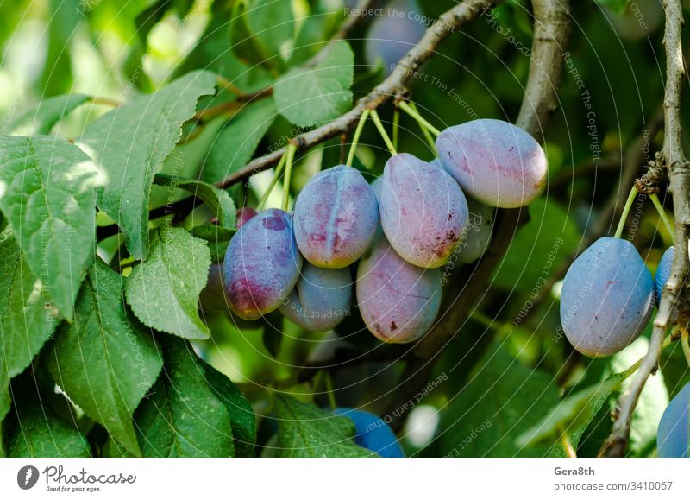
Q1. I'm about to grab the green stem at (288, 174). How wide is it, in mm?
A1. 2mm

Q2. Can I get the width of the blue plum at (605, 298)?
(1) 31mm (2) 56mm (3) 17mm (4) 102mm
A2. 1

Q3. What's the grasp width for the green leaf at (105, 356)?
(1) 38mm (2) 104mm (3) 63mm
A3. 1

